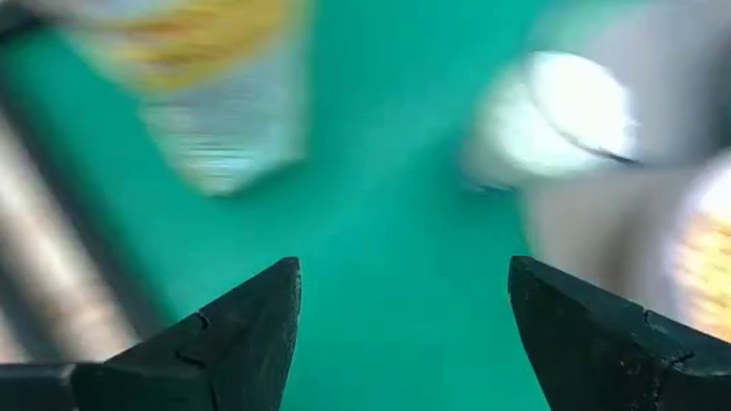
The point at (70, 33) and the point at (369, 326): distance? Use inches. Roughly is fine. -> Around 11 in
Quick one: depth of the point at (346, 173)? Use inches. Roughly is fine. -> Around 12 in
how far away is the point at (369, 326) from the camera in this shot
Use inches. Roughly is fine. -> Around 12 in
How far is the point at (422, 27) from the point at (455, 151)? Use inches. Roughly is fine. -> Around 4 in
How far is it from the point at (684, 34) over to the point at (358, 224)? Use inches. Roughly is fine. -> Around 13 in
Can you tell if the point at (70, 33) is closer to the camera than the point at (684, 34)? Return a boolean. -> True
